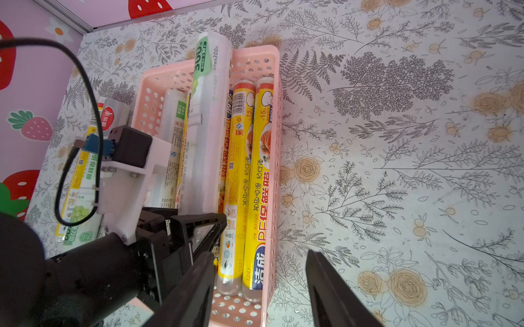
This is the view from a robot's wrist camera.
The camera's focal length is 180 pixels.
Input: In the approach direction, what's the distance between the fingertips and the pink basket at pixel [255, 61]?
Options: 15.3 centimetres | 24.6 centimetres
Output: 24.6 centimetres
